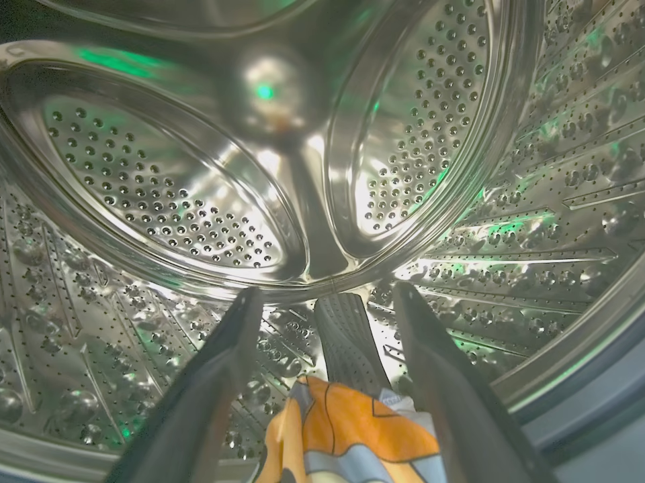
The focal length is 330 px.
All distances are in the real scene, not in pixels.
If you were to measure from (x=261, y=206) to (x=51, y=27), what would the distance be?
24.3 cm

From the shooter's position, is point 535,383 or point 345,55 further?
point 345,55

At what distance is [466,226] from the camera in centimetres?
38.6

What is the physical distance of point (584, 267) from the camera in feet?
0.827

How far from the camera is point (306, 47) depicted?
297 mm

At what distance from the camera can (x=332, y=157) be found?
0.370 m

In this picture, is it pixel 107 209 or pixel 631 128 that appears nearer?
pixel 631 128

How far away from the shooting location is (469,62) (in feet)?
1.098

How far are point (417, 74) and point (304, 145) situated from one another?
0.464 ft

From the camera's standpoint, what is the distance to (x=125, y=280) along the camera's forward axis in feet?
1.237

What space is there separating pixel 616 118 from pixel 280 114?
0.288m

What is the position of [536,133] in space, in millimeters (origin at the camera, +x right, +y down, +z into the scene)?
(209, -106, 311)

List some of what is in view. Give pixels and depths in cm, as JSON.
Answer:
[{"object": "steel drum", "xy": [176, 188], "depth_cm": 38.2}]

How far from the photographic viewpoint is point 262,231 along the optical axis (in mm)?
424

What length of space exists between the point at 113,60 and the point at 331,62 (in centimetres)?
19.6

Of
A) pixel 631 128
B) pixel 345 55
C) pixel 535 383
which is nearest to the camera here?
pixel 535 383

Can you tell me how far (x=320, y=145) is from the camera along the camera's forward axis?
359mm

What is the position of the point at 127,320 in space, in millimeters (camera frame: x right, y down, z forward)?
(-200, 81, 345)
